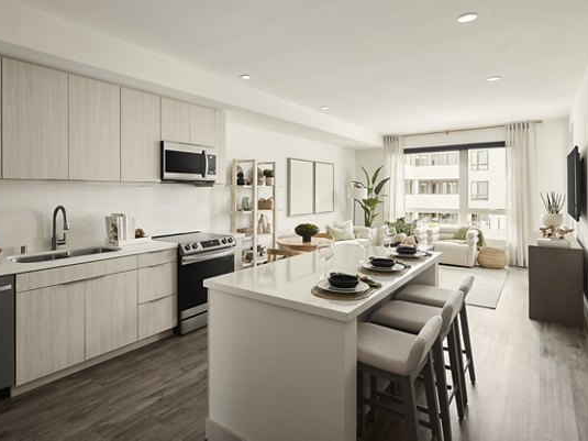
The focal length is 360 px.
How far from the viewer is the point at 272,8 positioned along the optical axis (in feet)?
8.24

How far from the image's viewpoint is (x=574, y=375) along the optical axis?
8.64ft

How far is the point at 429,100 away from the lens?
492 centimetres

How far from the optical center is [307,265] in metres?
2.46

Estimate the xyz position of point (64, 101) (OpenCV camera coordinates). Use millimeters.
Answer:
(-1831, -947, 2880)

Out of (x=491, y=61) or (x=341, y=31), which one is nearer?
(x=341, y=31)

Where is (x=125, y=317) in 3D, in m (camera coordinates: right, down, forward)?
(-1.42, 0.82, 3.04)

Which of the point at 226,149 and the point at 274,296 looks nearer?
the point at 274,296

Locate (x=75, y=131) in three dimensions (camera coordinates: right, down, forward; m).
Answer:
(-1.79, -0.73, 2.95)

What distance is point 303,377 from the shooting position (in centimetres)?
161

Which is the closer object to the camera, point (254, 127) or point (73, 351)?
point (73, 351)

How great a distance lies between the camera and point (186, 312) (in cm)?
351

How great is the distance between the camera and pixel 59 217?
3.20 meters

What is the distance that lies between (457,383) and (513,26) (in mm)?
2682

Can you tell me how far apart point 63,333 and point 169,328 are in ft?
3.10

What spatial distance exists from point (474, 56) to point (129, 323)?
3.96 m

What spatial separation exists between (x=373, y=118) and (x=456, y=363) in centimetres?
467

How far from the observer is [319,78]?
157 inches

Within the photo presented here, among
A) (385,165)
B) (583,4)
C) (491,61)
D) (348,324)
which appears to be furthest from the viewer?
(385,165)

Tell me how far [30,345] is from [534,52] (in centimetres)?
476

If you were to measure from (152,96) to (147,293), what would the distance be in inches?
74.6

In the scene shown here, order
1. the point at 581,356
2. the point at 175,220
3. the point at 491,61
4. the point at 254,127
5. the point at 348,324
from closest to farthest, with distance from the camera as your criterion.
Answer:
the point at 348,324
the point at 581,356
the point at 491,61
the point at 175,220
the point at 254,127

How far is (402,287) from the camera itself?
275 cm
